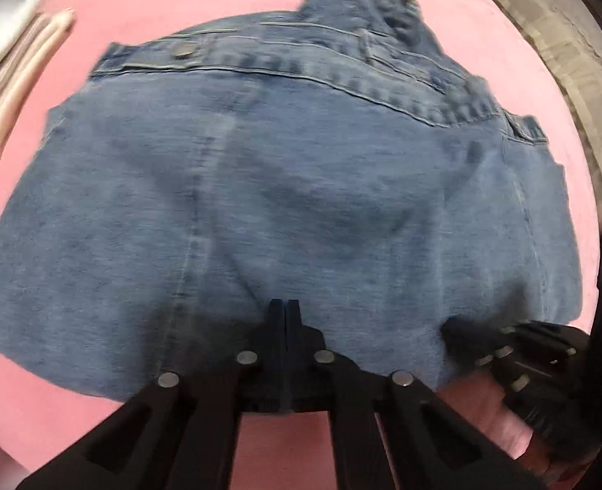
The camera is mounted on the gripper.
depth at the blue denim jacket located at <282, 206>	0.15 m
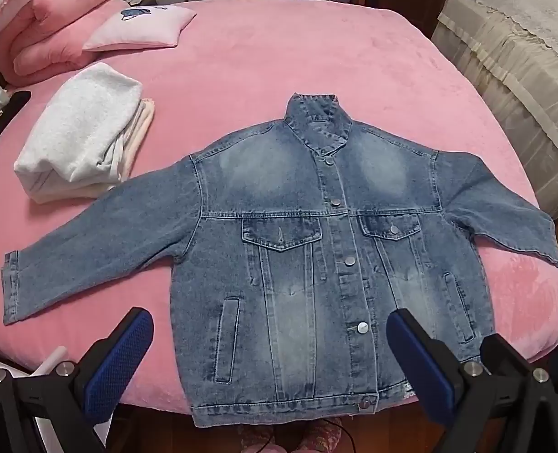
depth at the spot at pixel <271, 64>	0.88 m
